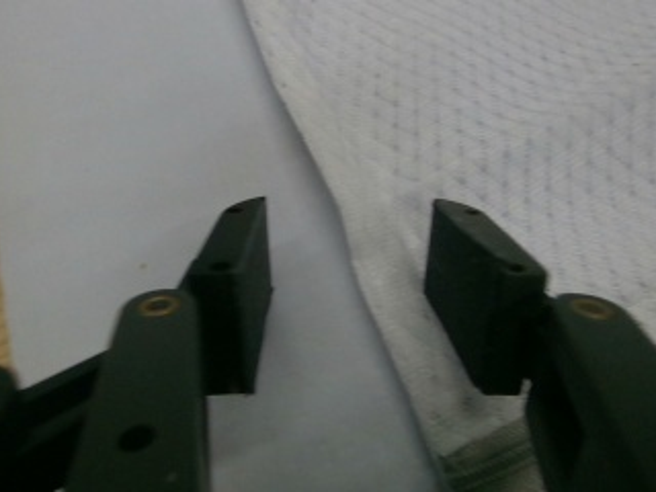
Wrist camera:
| the surface at [54, 21] distance from viewpoint | 143 millimetres |
| spatial distance the surface at [228, 404] to the surface at [54, 21] | 136 millimetres |
| the surface at [402, 411] distance from viewpoint | 96 millimetres |
| the surface at [89, 263] depth estimate | 109 millimetres |
| distance from camera to the surface at [374, 199] | 115 millimetres |
